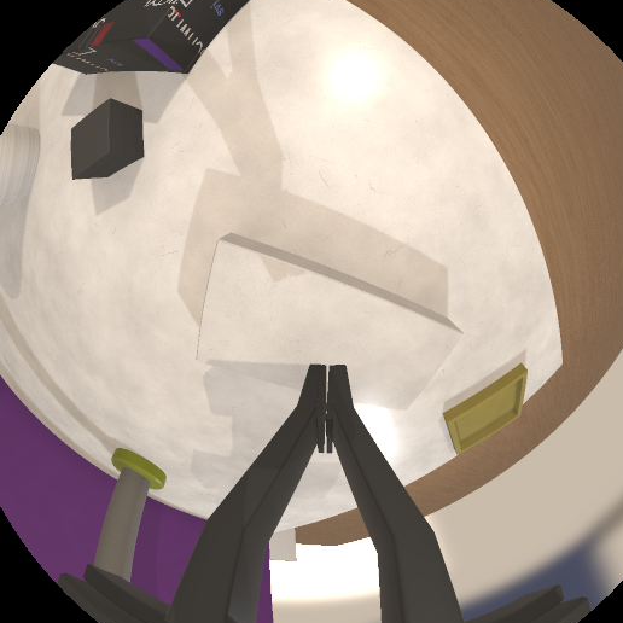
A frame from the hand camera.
Prompt: To aim at the tray seen at (489, 412), where should the TCP go, across and up or down? Tell me briefly.
Response: You'd go 18 cm right and 13 cm down.

Prompt: To aim at point (102, 243), where should the TCP go, across and up or down? Tell me briefly.
Response: You'd go 15 cm left and 7 cm up.

Prompt: To aim at point (318, 157), where should the TCP go, across and up or down? Tell me briefly.
Response: You'd go 1 cm left and 10 cm up.

